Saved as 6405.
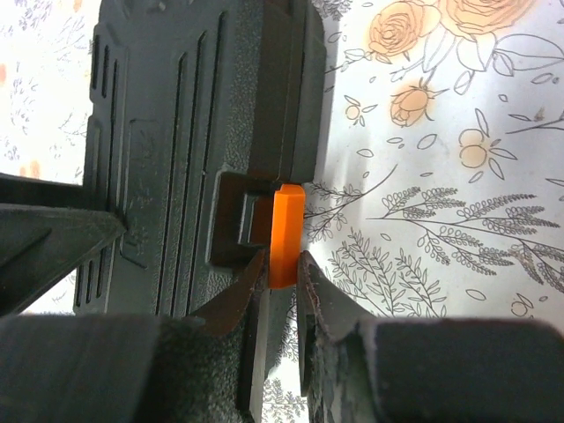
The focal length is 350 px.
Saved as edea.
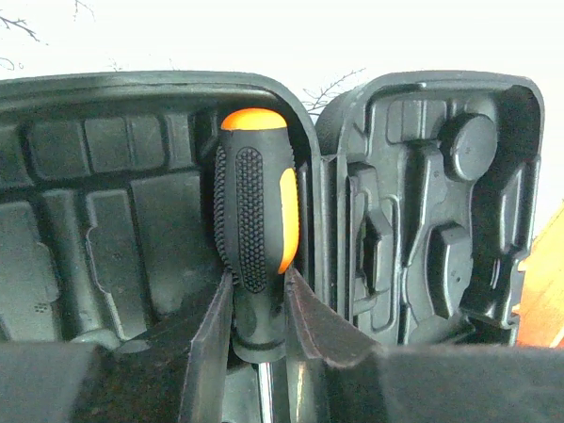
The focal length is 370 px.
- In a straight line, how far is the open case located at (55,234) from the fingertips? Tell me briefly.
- approx 0.073 metres
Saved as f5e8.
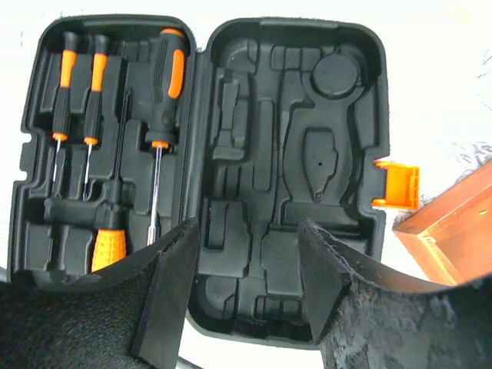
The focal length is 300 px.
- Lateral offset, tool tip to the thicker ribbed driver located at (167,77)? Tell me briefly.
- About 0.066 metres to the left, I think.
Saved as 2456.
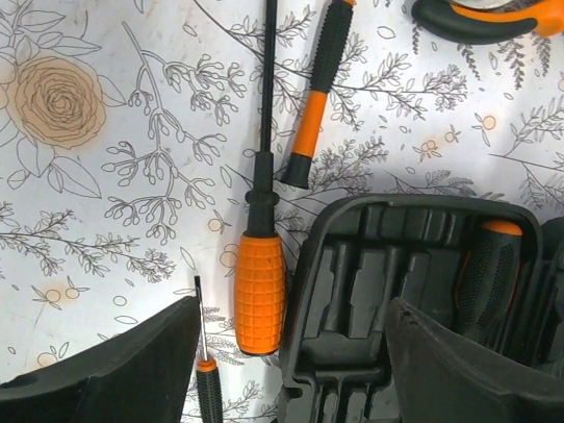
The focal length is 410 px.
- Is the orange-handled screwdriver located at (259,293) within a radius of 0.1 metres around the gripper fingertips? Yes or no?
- yes
